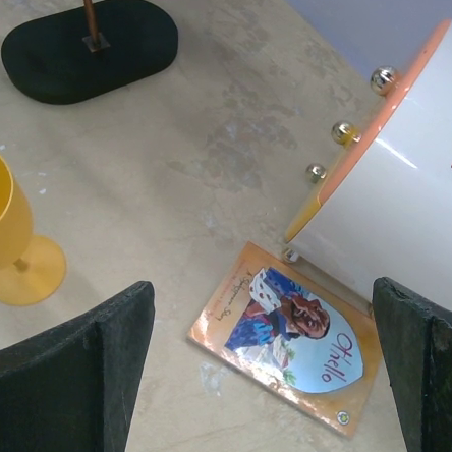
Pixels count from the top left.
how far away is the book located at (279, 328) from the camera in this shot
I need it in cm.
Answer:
43.3 cm
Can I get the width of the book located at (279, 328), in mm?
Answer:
128 mm
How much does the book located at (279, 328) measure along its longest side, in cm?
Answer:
19.8 cm
